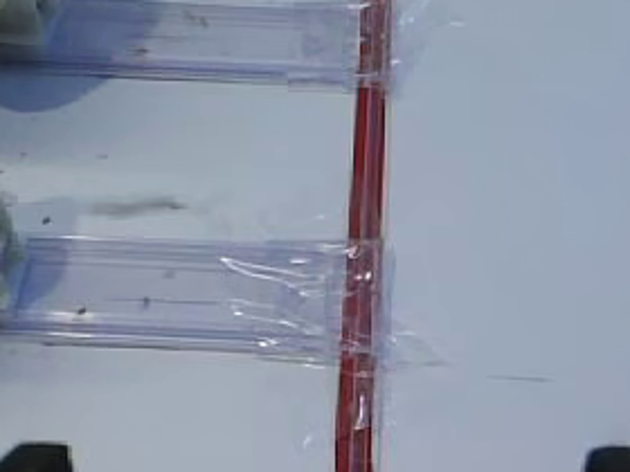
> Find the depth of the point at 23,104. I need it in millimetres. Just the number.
382
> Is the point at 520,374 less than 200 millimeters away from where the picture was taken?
no
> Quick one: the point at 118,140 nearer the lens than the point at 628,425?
no
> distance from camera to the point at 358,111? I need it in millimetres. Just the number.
379
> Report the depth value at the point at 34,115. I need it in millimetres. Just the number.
380
